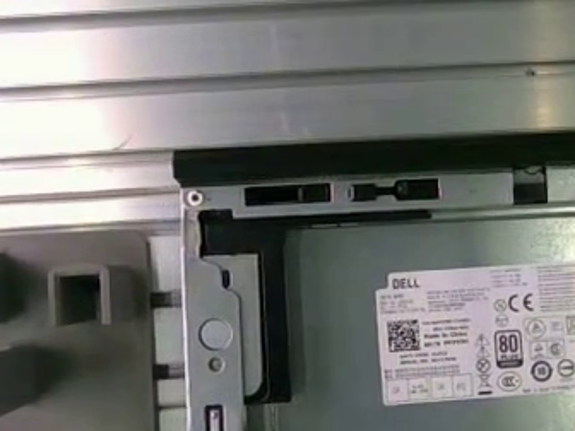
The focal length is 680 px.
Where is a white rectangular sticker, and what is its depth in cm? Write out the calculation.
Pixel: (503, 329)
Opposite edges: (491, 266), (500, 398)
Span in pixels = sqrt((500 - 491)^2 + (398 - 266)^2) = 132 px
True span: about 4.3 cm
Distance from the camera = focal length * true span / span in pixels = 680 * 4.3 / 132 = 22.2 cm
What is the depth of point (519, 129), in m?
0.39
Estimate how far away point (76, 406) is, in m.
0.37
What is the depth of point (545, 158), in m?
0.21
